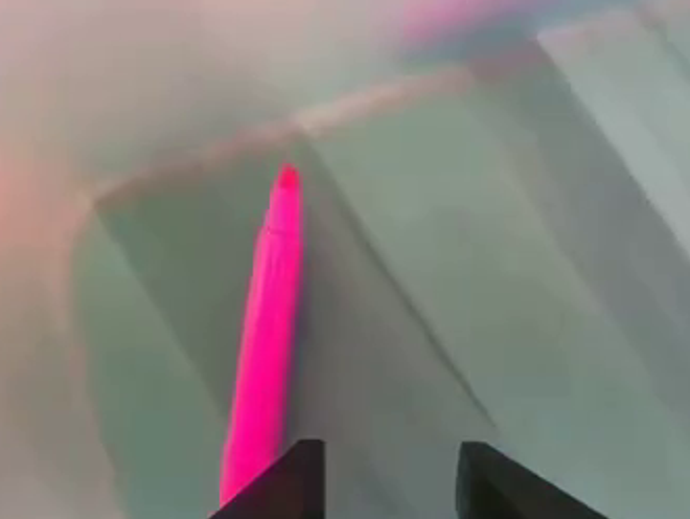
1. How far ahead of the fingertips is the bright pink pen at (264,342), measured along the gripper's pointing direction, in centimetres? A rough figure will do. Tell me briefly.
Looks like 2 cm.
2. In this wrist-cam shot, is the bright pink pen at (264,342) right of the fingers?
nope
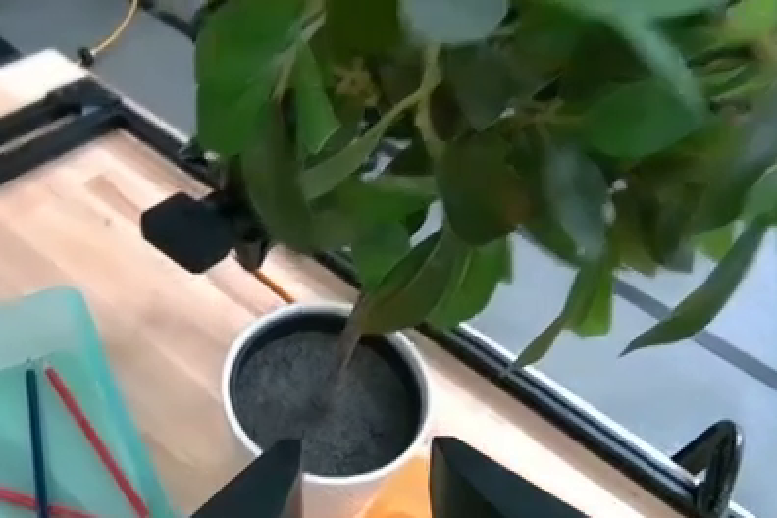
3. How far ahead of the fingertips is the dark stick at (40,462), measured along the gripper's pointing direction, in centimetres? A rough figure will do. Tell me briefly.
Looks like 33 cm.
4. In this wrist-cam shot, is the dark stick at (40,462) right of the fingers?
nope
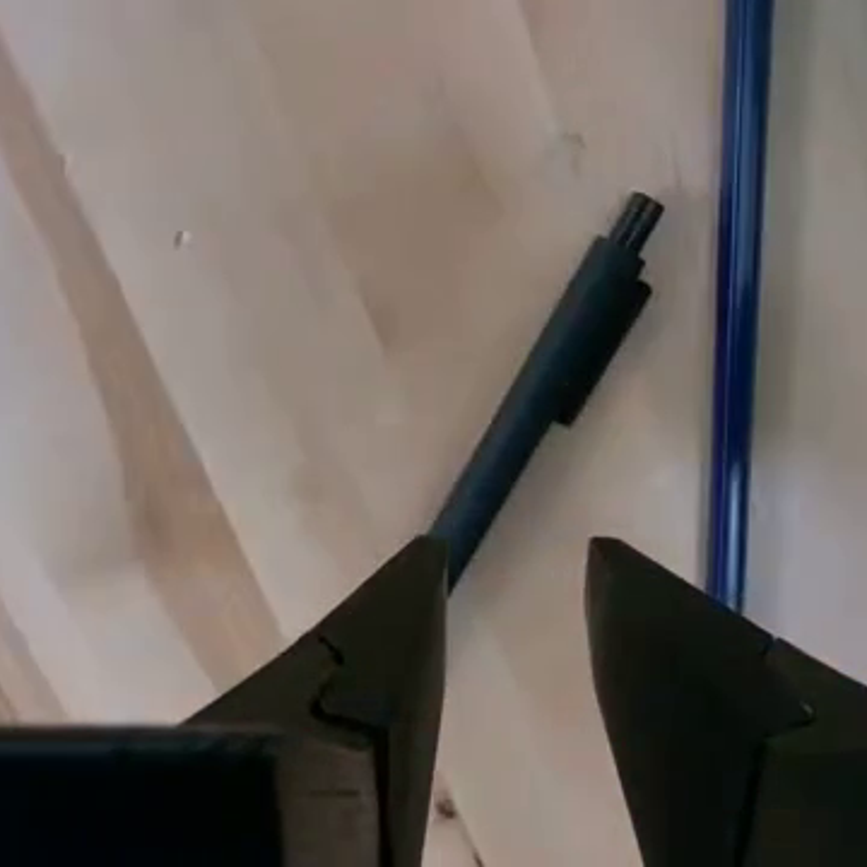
5. How far ahead of the fingertips is the dark pen at (557,381), measured along the gripper's pointing direction, in centimetres? A rough figure will do. Tell me briefly.
Looks like 4 cm.
6. In this wrist-cam shot, is the thin blue stick at (735,287) right of the fingers?
yep
